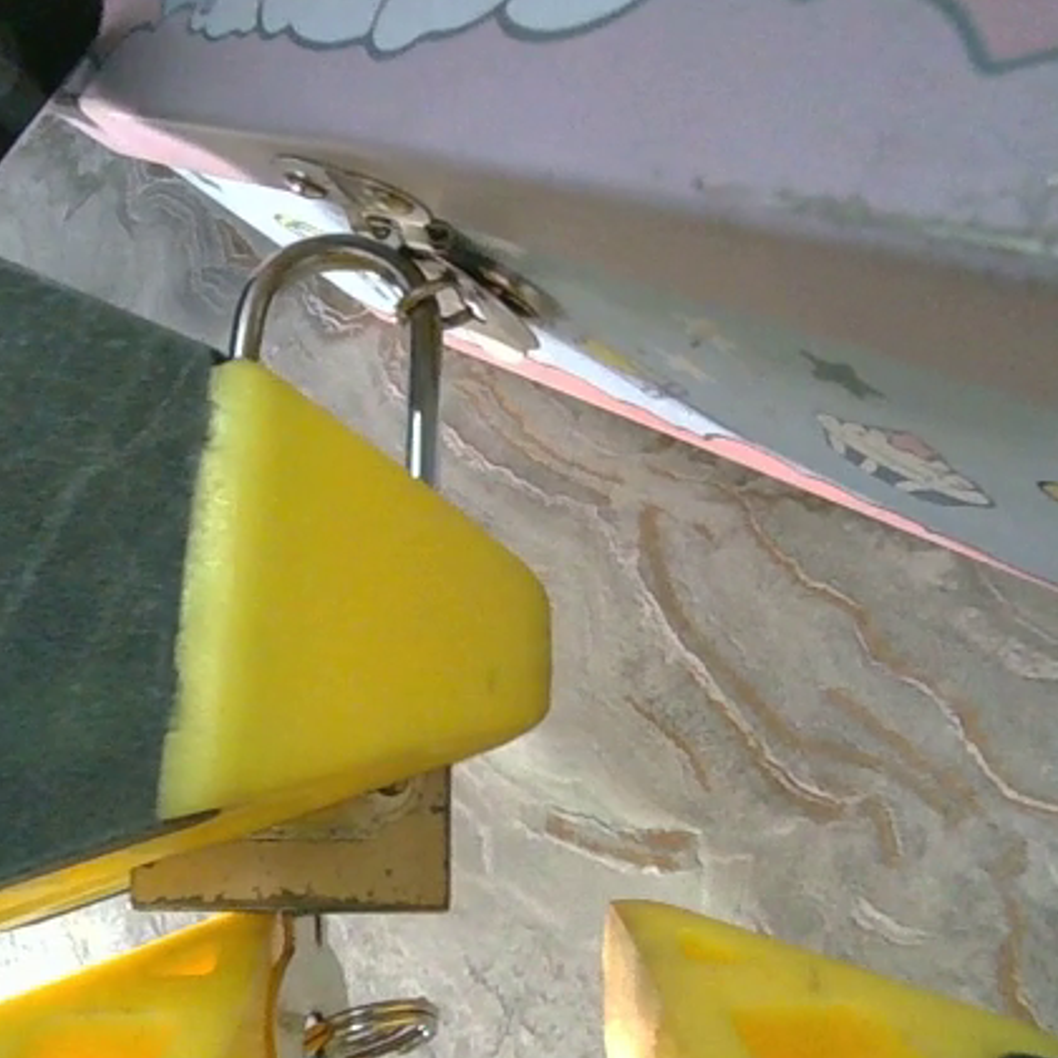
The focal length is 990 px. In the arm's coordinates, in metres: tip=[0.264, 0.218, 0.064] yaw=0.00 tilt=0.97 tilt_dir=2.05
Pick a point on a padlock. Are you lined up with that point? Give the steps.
Padlock: at (298, 865)
Where the gripper would land if it went straight down: (457, 955)
Error right in the picture ~ -0.007 m
Error up in the picture ~ 0.008 m
Picture right, in the arm's axes = (cos(yaw), sin(yaw)) = (cos(0.00), sin(0.00)) = (1.000, 0.000)
Picture up, in the arm's axes = (-sin(yaw), cos(yaw)) = (0.000, 1.000)
Move = error right * picture right + error up * picture up = -0.007 * (1.000, 0.000) + 0.008 * (0.000, 1.000) = (-0.007, 0.008) m
Goal = tip + move = (0.264, 0.218) + (-0.007, 0.008) = (0.257, 0.226) m
Length of the move = sqrt((-0.007)**2 + 0.008**2) = 0.011 m
Lined up (within 0.02 m)? 0.011 < 0.02, so yes
